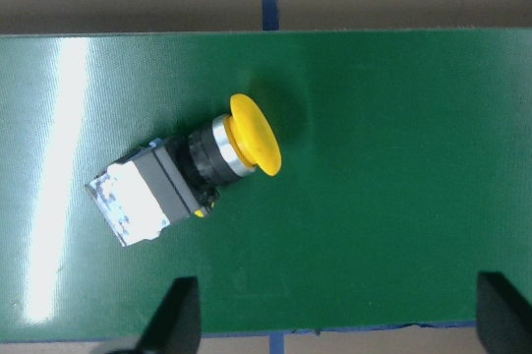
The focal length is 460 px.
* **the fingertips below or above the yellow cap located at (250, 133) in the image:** Below.
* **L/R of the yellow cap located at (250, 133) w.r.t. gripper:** Left.
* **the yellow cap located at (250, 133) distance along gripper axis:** 37 mm.
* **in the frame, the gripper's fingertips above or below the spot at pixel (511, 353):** Above.
